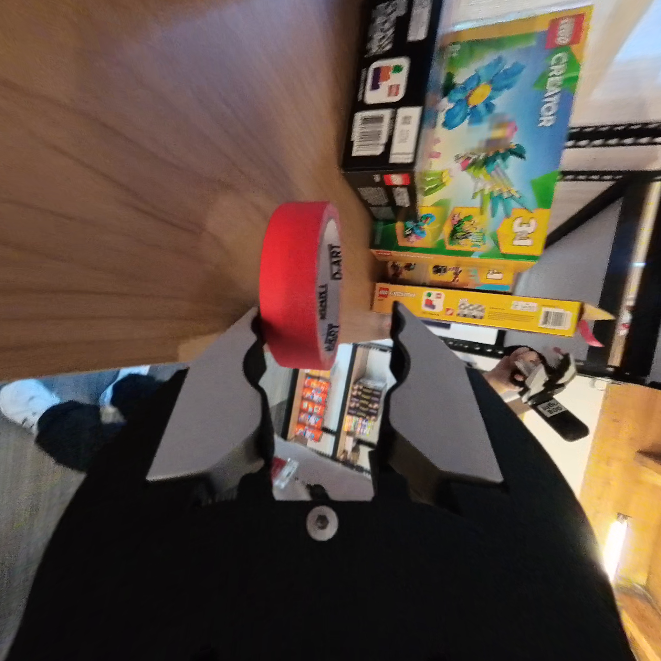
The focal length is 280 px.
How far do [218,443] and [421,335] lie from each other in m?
0.078

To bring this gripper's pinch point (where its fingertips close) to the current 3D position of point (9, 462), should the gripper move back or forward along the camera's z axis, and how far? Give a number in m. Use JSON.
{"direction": "forward", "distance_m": 0.816}

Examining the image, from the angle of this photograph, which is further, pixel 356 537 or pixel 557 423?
pixel 557 423

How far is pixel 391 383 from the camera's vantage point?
3227mm

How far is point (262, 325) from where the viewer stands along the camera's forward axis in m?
0.121

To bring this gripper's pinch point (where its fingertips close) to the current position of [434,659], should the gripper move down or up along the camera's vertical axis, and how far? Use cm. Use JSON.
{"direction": "down", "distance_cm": 5.8}

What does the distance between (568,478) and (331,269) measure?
370.4 cm

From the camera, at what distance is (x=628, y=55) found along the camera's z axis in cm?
52.0

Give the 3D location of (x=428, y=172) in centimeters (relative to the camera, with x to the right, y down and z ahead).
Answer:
(11.9, -19.1, 33.6)

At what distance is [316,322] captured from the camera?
0.114 m

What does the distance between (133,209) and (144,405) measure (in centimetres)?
5.8

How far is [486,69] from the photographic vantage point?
31.5 cm

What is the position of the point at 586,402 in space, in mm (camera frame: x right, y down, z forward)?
(2421, 681, 2620)

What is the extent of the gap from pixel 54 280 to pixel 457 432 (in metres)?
0.108

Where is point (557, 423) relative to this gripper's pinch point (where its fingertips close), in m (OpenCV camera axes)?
(0.424, 0.188, 0.365)

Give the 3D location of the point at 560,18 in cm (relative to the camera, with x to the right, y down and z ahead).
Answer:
(24.1, -32.7, 29.1)

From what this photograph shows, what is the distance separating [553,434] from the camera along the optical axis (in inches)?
106.63

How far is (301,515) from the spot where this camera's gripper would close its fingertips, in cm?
11.2

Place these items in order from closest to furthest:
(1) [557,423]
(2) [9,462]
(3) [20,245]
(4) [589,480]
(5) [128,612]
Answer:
1. (5) [128,612]
2. (3) [20,245]
3. (1) [557,423]
4. (2) [9,462]
5. (4) [589,480]

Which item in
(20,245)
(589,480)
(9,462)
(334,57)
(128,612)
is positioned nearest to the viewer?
(128,612)

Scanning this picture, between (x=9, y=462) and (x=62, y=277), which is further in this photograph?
(x=9, y=462)

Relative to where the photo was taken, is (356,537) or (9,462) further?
(9,462)

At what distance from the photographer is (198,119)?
0.099m

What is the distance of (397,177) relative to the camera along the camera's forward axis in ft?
0.738

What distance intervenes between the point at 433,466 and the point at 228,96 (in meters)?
0.146

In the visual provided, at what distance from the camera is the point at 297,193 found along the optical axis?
0.171m

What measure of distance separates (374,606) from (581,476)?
376.9cm
